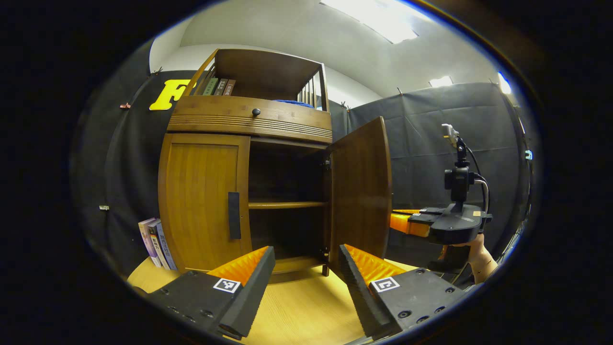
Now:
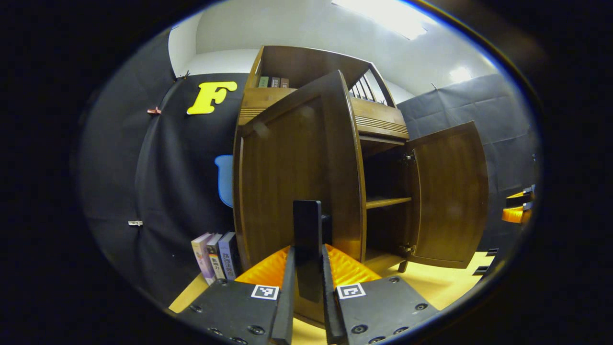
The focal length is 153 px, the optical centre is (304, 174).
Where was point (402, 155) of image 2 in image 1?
[324, 159]
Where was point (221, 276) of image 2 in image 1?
[161, 255]
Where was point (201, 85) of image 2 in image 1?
[167, 82]
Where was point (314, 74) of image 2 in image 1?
[263, 74]
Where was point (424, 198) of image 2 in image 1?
[337, 203]
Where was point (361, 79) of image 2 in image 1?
[309, 82]
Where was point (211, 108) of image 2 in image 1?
[169, 105]
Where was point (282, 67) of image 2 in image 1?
[234, 68]
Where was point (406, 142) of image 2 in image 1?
[327, 146]
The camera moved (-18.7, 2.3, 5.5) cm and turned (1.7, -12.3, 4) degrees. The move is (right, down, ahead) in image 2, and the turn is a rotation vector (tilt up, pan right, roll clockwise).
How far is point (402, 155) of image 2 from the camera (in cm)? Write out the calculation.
In image 1: (324, 159)
Lens distortion: too large to triangulate
Estimated depth ≈ 48.6 cm
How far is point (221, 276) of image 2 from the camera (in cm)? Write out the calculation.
In image 1: (161, 255)
Lens distortion: too large to triangulate
Estimated depth ≈ 35.4 cm
